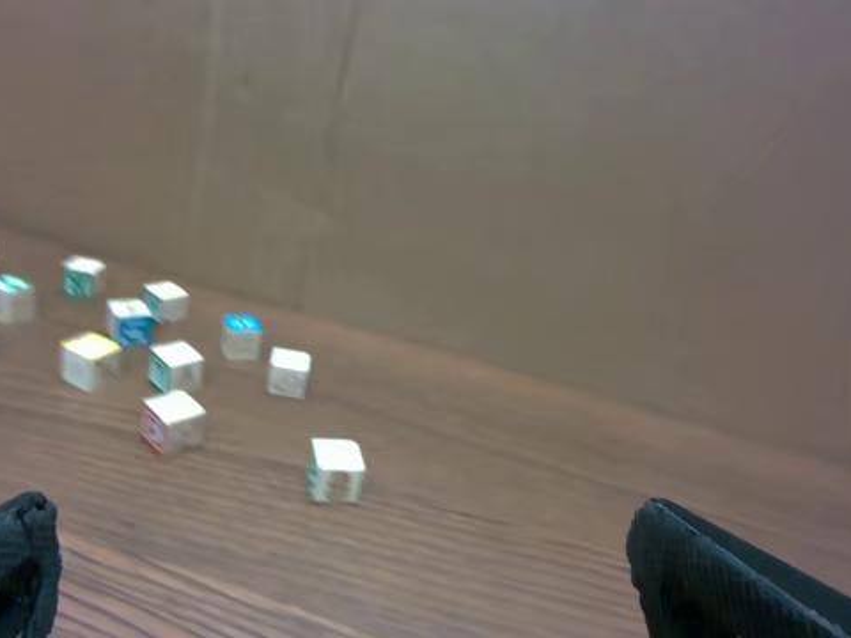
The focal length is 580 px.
**Question:** The pale wooden cube near column 91, row 353 is how far from the camera?
**Answer:** The pale wooden cube near column 91, row 353 sits about 42.9 centimeters away.

**Question:** How wide is the pale wooden cube near column 91, row 353 where the fingers would close on it?
**Answer:** Best guess: 4.3 centimeters.

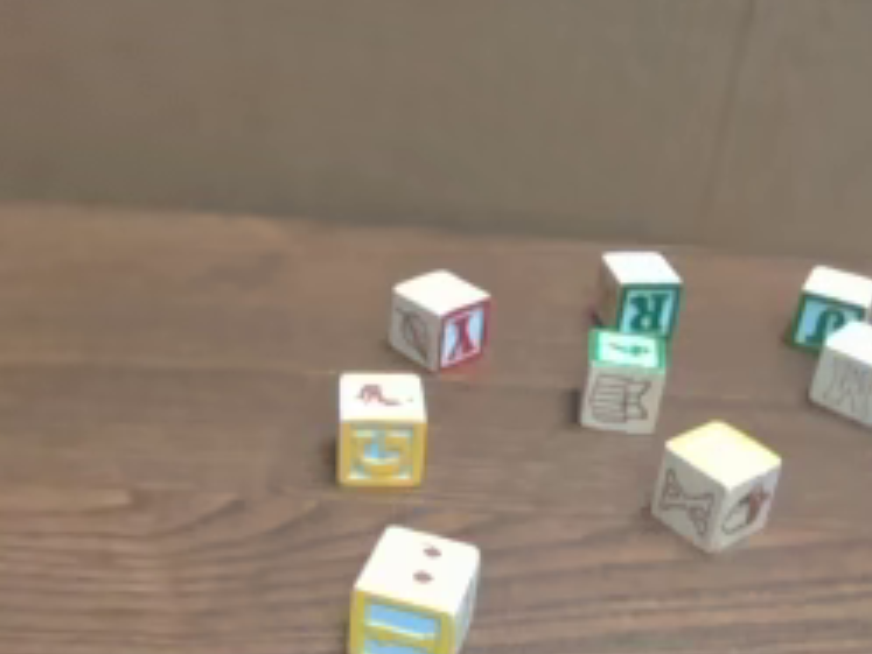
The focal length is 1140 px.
**Question:** The pale wooden cube near column 719, row 466 is how far from the camera?
**Answer:** The pale wooden cube near column 719, row 466 sits about 38.5 centimeters away.

**Question:** How wide is the top cube near column 439, row 309 where the fingers would close on it?
**Answer:** Best guess: 4.2 centimeters.

